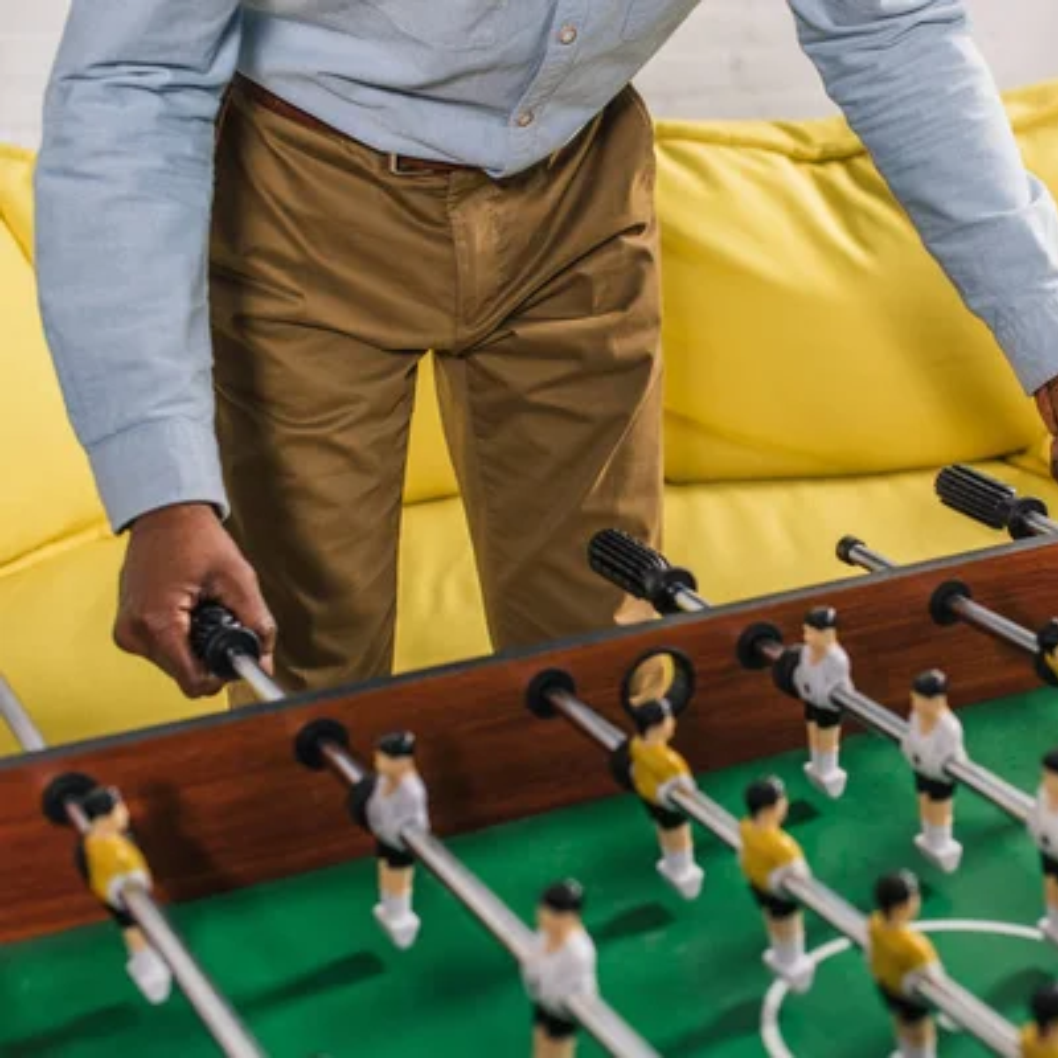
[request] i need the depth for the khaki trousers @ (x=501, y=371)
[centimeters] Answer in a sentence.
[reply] The khaki trousers @ (x=501, y=371) appears at a camera distance of 250.1cm.
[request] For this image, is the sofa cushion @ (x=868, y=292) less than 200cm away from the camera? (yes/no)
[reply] No.
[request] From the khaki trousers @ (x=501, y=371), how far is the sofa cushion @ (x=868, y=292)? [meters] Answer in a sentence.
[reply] A string stretched from the khaki trousers @ (x=501, y=371) to the sofa cushion @ (x=868, y=292) would measure 0.886m.
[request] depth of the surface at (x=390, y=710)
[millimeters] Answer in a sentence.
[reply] The surface at (x=390, y=710) lies at roughly 1804mm from the camera.
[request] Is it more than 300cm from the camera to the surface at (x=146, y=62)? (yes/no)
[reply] No.
